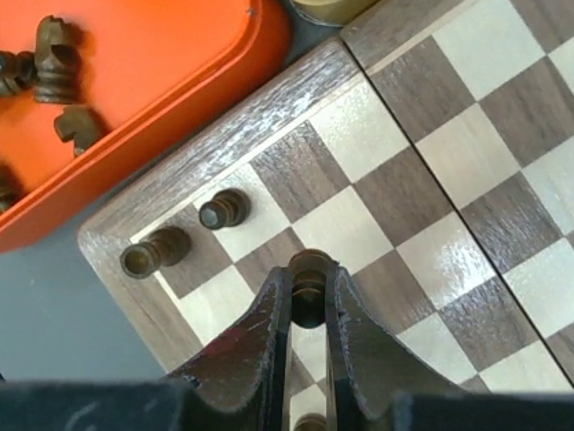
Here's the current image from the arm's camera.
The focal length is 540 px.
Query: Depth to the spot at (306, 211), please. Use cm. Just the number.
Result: 21.7
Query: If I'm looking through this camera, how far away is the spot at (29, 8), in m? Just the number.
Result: 0.254
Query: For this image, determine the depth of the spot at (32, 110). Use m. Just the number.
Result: 0.260
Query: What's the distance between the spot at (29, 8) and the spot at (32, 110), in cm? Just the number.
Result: 4.6
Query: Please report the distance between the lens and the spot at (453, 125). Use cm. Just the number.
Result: 20.0
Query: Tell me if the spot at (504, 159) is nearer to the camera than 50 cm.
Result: Yep
